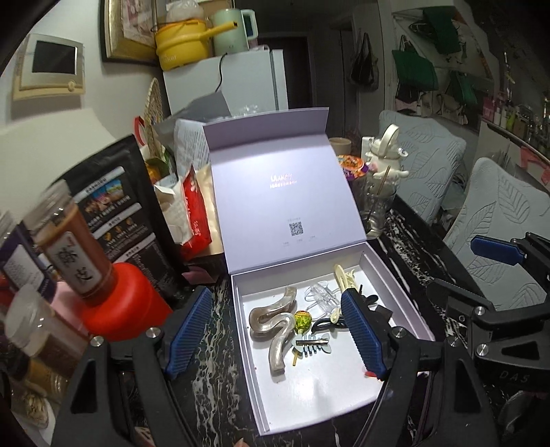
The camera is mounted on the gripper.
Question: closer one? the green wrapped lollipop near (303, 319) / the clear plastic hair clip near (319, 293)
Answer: the green wrapped lollipop

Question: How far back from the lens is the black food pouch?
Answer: 0.206 m

